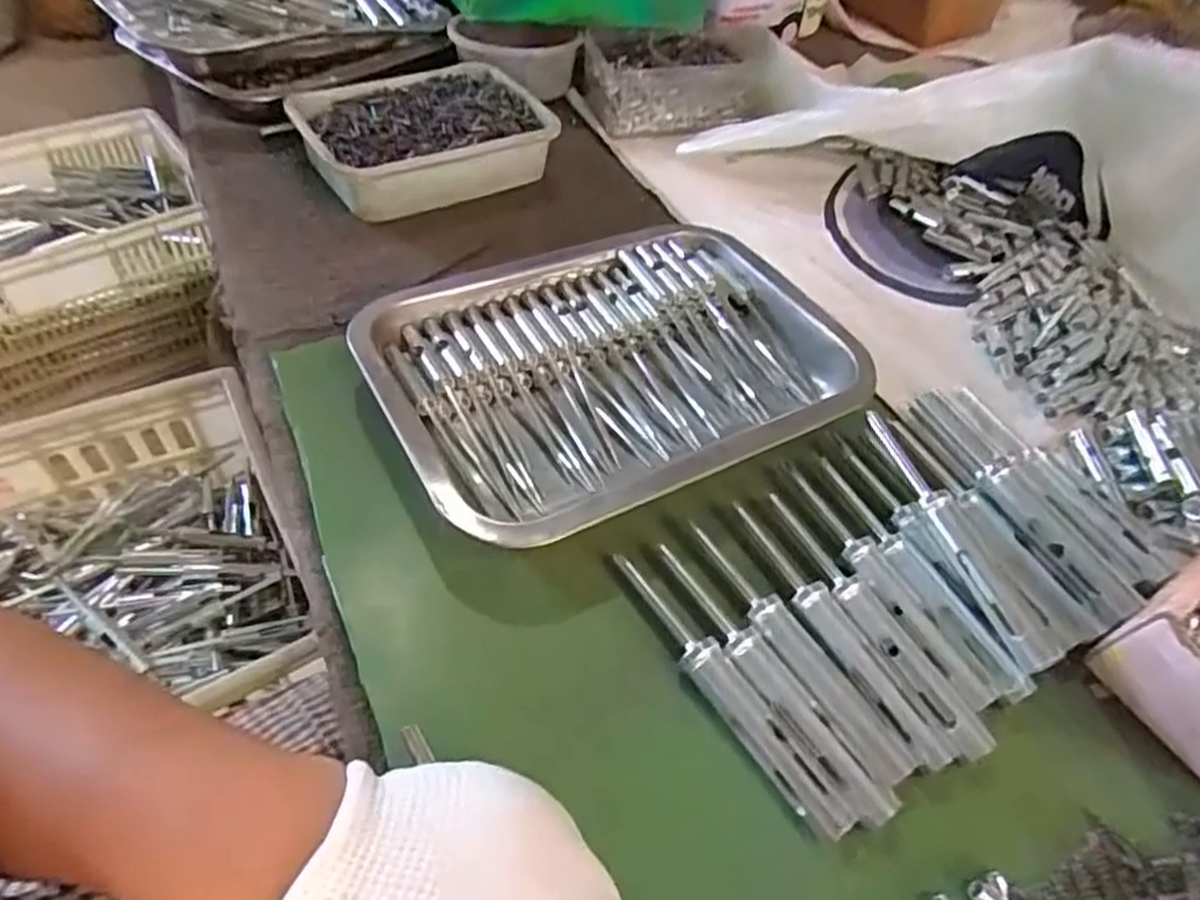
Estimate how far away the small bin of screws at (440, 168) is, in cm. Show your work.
Opposite edges: (310, 163), (557, 117)
Actual size ~ 19.2 cm
Apparent size = sqrt((557 - 310)**2 + (163 - 117)**2) = 251 px
Focal length ~ 740 px
Depth = focal length * actual size / apparent size = 740 * 19.2 / 251 = 56.6 cm
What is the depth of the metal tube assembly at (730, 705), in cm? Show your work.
Opposite edges: (610, 556), (845, 832)
Actual size ~ 15.3 cm
Apparent size = sqrt((845 - 610)**2 + (832 - 556)**2) = 362 px
Depth = focal length * actual size / apparent size = 740 * 15.3 / 362 = 31.3 cm
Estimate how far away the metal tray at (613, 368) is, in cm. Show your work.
Opposite edges: (402, 452), (793, 284)
Actual size ~ 24.1 cm
Apparent size = sqrt((793 - 402)**2 + (452 - 284)**2) = 426 px
Depth = focal length * actual size / apparent size = 740 * 24.1 / 426 = 41.9 cm
